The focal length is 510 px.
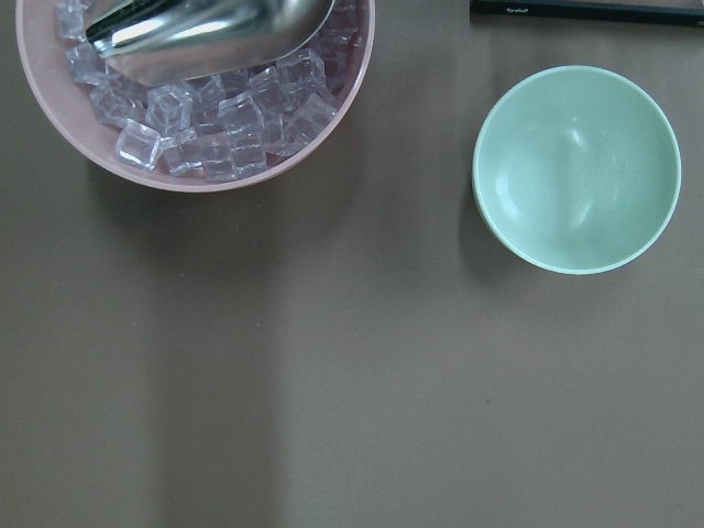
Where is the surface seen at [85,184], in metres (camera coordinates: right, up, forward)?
(-0.196, 0.057, 0.371)

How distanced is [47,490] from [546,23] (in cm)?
50.3

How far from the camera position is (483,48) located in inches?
15.05

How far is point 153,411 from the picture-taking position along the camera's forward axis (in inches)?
14.50

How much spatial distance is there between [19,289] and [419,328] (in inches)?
11.51

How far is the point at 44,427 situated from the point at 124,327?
0.09 m

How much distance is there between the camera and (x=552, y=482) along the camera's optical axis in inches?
14.79

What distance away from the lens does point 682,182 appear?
0.38 m

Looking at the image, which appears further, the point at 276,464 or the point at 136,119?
the point at 276,464

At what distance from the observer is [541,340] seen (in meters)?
0.38

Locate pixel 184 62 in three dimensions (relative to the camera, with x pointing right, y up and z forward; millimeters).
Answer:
(-98, 117, 296)

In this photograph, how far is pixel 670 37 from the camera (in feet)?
1.27

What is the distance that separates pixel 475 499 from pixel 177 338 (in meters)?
0.25

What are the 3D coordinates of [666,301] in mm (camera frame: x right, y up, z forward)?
(235, -30, 382)

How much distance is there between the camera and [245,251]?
373 millimetres

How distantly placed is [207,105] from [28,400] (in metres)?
0.25

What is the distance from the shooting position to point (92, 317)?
369 mm

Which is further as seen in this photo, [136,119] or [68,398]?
[68,398]

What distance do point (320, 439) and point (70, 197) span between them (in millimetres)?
254

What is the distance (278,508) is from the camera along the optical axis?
36.9cm

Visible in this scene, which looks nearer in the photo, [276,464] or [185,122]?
[185,122]
